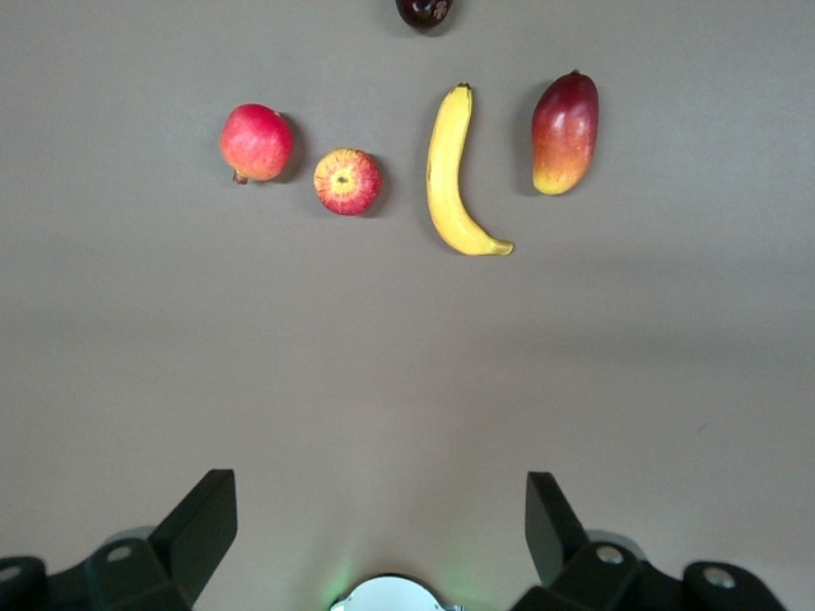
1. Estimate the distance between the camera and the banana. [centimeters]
56.1 cm
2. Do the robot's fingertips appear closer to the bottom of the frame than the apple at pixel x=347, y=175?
Yes
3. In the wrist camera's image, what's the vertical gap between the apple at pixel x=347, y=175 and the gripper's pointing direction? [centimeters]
Up by 17.5 cm
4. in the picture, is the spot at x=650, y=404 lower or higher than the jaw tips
Higher
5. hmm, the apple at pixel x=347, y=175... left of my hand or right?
Left
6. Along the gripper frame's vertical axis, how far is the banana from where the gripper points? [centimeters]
Up by 11.2 cm
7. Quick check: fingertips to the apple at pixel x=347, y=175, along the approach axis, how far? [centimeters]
37.7 cm
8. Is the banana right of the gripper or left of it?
Right
